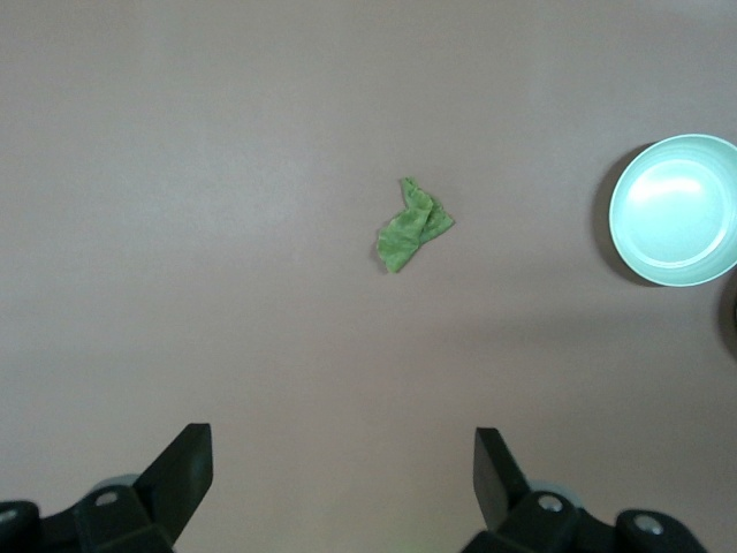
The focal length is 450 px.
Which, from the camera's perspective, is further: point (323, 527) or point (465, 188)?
point (323, 527)

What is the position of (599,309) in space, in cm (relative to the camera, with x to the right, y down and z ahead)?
(32.2, 4.0, 63.0)

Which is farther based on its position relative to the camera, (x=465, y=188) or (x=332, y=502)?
(x=332, y=502)

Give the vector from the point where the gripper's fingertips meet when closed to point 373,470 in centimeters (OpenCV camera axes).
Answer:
(1.3, 22.3, 50.7)

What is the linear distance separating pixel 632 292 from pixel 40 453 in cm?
91.8

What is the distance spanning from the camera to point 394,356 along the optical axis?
64.8cm

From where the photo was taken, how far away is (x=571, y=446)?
65.6 cm

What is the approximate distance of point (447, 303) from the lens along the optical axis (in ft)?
2.085

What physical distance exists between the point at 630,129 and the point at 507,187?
18.0cm

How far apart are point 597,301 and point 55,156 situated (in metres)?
0.793

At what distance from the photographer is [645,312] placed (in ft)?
2.062

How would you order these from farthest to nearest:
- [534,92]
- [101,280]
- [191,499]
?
[101,280], [534,92], [191,499]

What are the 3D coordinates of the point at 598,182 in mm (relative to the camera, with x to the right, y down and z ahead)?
(310, -135, 608)

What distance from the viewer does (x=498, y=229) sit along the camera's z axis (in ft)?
2.036

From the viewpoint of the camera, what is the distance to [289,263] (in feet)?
2.084

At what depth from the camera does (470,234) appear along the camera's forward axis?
0.622 m

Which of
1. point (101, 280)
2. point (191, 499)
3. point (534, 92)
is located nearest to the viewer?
point (191, 499)

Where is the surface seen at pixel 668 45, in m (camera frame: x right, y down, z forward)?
(0.390, -0.311, 0.583)

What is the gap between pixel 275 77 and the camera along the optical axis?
0.604 meters

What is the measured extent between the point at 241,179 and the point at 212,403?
334 mm

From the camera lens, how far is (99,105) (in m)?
0.615

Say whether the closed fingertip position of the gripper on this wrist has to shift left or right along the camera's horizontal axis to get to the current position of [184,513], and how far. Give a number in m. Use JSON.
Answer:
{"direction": "left", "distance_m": 0.045}

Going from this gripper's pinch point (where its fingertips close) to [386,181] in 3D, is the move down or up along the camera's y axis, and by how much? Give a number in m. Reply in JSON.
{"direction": "up", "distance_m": 0.200}

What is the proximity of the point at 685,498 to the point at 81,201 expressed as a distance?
98.7 cm

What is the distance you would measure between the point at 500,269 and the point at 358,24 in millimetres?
382

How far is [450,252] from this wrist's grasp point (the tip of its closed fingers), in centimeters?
48.8

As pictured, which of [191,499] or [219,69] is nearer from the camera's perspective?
[191,499]
